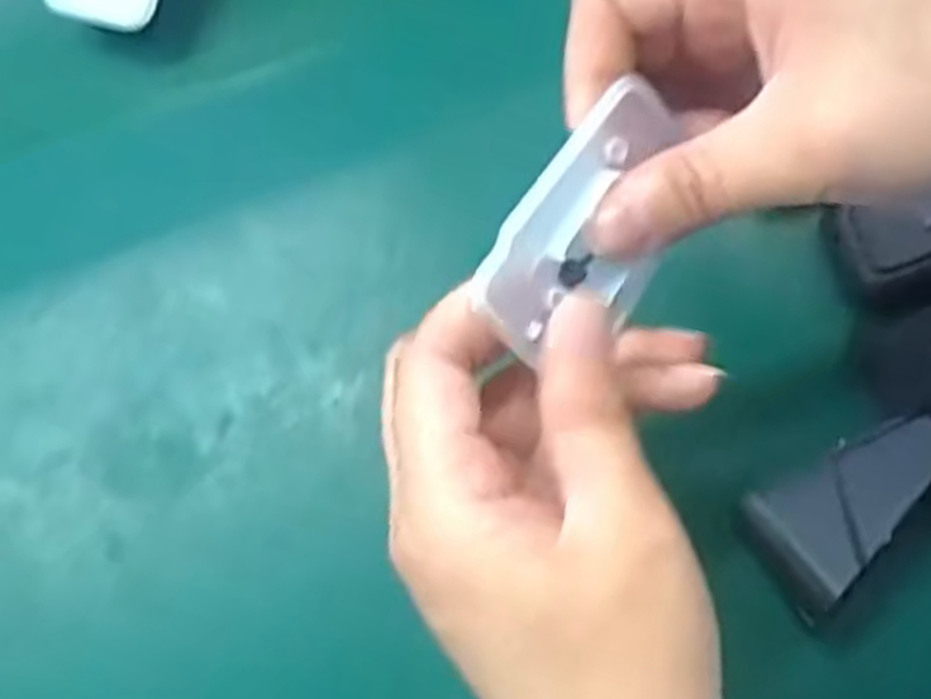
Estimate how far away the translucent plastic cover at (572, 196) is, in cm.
24.4
